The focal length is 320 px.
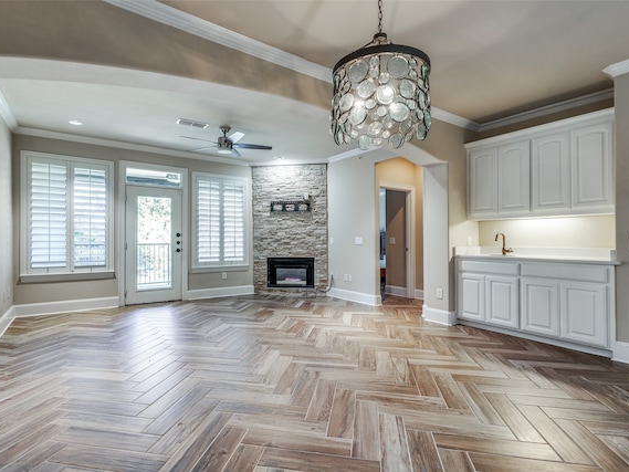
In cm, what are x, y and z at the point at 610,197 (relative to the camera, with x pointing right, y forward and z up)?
(300, 335, 39)

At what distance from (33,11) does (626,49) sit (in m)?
4.43

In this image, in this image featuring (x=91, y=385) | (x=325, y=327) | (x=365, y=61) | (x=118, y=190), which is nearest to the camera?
(x=365, y=61)

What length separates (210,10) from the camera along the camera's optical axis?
2257 mm

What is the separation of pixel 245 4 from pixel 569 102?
3856mm

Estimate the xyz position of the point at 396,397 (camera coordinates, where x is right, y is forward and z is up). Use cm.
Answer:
(60, 238, -118)

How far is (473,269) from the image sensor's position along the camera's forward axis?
423 cm

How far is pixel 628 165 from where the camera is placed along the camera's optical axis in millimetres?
3094

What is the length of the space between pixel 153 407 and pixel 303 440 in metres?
1.11

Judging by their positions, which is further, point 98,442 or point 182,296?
point 182,296

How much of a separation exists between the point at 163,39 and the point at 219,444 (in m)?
2.67

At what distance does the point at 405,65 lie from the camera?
1.73m

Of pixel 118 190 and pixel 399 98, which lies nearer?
pixel 399 98

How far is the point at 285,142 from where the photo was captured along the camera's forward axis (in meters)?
5.30

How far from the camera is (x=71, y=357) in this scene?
309 cm

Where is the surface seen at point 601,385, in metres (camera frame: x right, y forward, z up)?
(2.27, 2.62, -1.18)

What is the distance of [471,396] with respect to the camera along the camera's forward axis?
7.90 feet

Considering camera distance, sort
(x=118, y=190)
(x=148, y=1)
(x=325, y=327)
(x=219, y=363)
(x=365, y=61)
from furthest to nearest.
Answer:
(x=118, y=190), (x=325, y=327), (x=219, y=363), (x=148, y=1), (x=365, y=61)

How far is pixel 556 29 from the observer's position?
8.39 ft

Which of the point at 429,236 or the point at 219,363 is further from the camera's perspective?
the point at 429,236

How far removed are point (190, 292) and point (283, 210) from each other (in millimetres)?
2378

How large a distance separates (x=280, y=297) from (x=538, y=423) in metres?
4.64

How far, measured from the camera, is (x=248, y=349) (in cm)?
333
